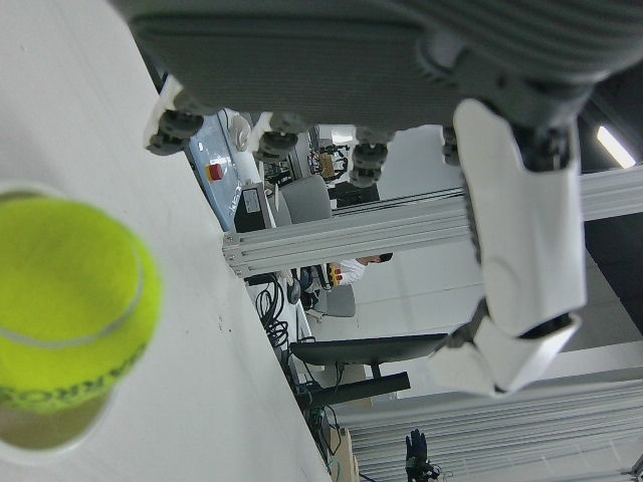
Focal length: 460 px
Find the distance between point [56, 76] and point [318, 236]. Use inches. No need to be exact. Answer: 15
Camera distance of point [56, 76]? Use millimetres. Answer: 342
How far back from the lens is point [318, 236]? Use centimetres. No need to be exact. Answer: 66
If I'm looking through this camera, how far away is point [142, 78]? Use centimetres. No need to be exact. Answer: 49
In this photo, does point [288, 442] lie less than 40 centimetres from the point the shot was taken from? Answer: no
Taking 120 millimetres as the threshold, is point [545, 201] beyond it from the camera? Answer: no
